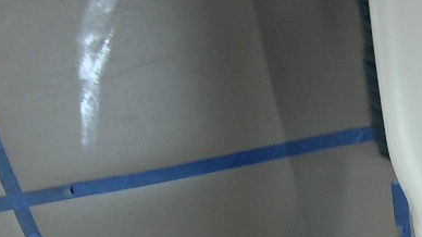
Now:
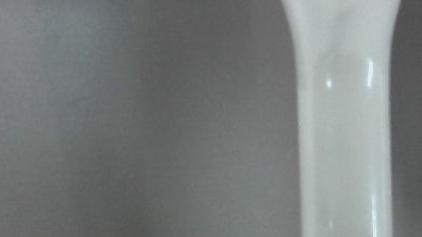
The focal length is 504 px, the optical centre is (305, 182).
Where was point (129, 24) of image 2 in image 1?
[280, 181]
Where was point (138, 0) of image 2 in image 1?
[284, 166]
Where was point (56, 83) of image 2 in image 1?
[235, 223]
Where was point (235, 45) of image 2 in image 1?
[348, 181]
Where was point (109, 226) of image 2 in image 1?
out of view
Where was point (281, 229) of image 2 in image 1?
out of view
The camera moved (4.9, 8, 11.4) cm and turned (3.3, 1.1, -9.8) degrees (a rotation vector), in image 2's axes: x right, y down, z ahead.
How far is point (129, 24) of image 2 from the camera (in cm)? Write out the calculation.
Match in image 1: (280, 181)
Lens distortion: small
Corrected for the turn = (280, 181) rotated by (-3.3, -1.1, 9.8) degrees = (268, 205)
Shift in y = 205 - 24 = 181 px
Pixels from centre = 205 - 182 = 23 px
Depth = (focal length * move down - pixels from centre * move ahead) / shift = (504 * 8 - 23 * 11.4) / 181 = (4032 - 262.2) / 181 = 3769.8 / 181 = 20.8 cm
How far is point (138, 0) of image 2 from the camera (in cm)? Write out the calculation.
Match in image 1: (284, 166)
Lens distortion: small
Corrected for the turn = (284, 166) rotated by (-3.3, -1.1, 9.8) degrees = (275, 191)
Shift in y = 191 - 0 = 191 px
Pixels from centre = 191 - 182 = 9 px
Depth = (focal length * move down - pixels from centre * move ahead) / shift = (504 * 8 - 9 * 11.4) / 191 = (4032 - 102.6) / 191 = 3929.4 / 191 = 20.6 cm
